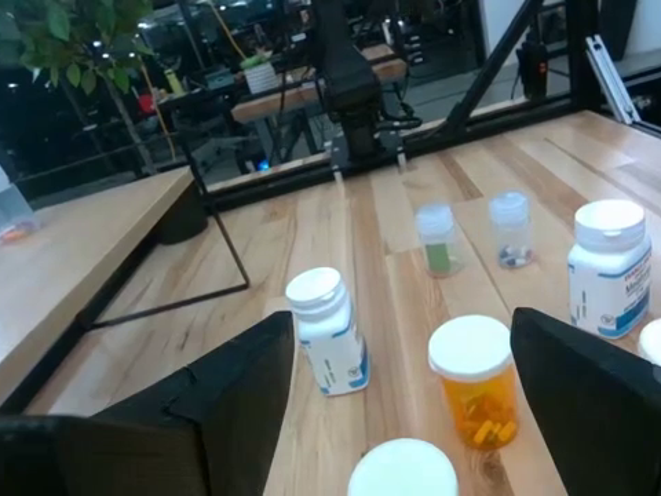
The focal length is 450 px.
Using a depth slice that isolates whichever of the white bottle at pixel (x=333, y=343) and the white cap at pixel (x=404, y=469) is nearer, would the slice exclude the white cap at pixel (x=404, y=469)?
A) no B) yes
Answer: A)
If a depth cutoff kept only the closer of the white cap at pixel (x=404, y=469) and the white bottle at pixel (x=333, y=343), would the white cap at pixel (x=404, y=469) be kept?
A) yes B) no
Answer: A)
To wedge a folded napkin into the gap between the orange bottle at pixel (x=468, y=349) and the white bottle at pixel (x=333, y=343), which side of the orange bottle at pixel (x=468, y=349) should it go against, from the camera's view: left or right?
A) left B) right
Answer: A)
In the camera image, if the gripper moves a little to the left, is it moving toward or away from the orange bottle at pixel (x=468, y=349)?
A) away from B) toward
Answer: A)
